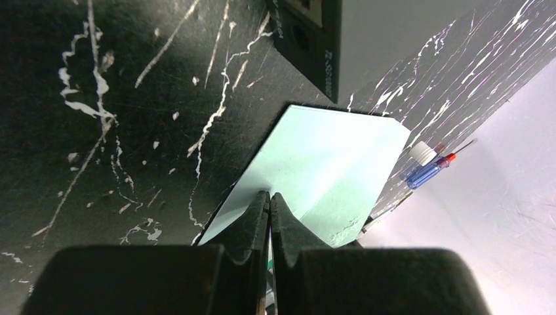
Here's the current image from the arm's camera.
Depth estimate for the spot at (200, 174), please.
around 10.3 cm
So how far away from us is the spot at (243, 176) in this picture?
around 12.3 cm
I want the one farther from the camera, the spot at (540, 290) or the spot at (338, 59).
the spot at (540, 290)
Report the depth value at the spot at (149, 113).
around 7.0 cm
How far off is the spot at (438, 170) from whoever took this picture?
around 54.1 cm
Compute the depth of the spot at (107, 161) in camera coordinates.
around 7.2 cm
